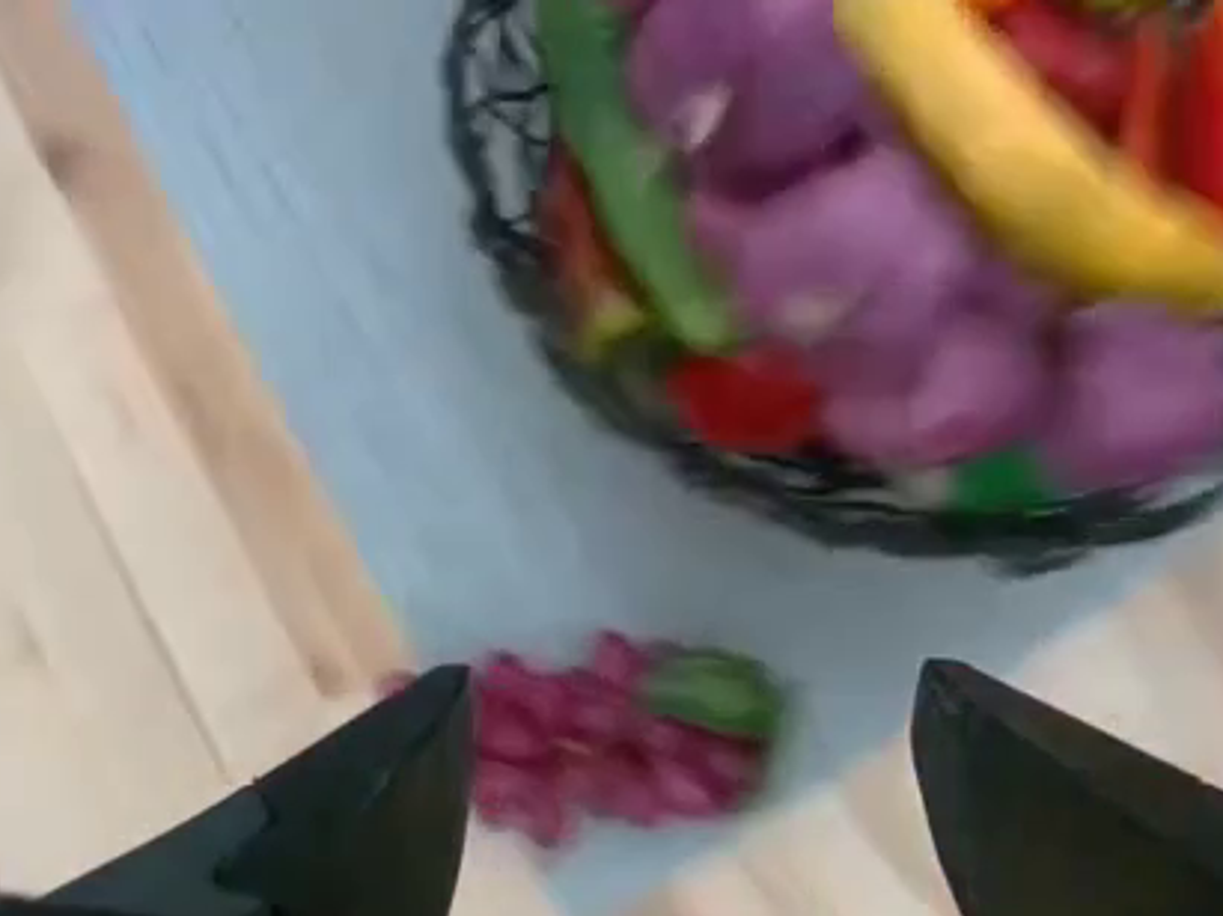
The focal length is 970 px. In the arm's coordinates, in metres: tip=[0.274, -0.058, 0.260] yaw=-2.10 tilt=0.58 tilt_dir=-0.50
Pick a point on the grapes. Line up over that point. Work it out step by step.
Grapes: pixel (596, 730)
Spot straight below the gripper: (640, 737)
Offset right in the picture ≈ -0.015 m
Offset up in the picture ≈ 0.003 m
Picture right, in the arm's axes = (cos(yaw), sin(yaw)) = (cos(-2.10), sin(-2.10)) = (-0.505, -0.863)
Picture up, in the arm's axes = (-sin(yaw), cos(yaw)) = (0.863, -0.505)
Move = offset right × picture right + offset up × picture up = -0.015 × (-0.505, -0.863) + 0.003 × (0.863, -0.505) = (0.010, 0.011) m
Goal = tip + move = (0.274, -0.058) + (0.010, 0.011) = (0.284, -0.047) m
Length of the move = √(0.010² + 0.011²) = 0.015 m
Already lined up (within 0.02 m)? 0.015 < 0.02, so yes
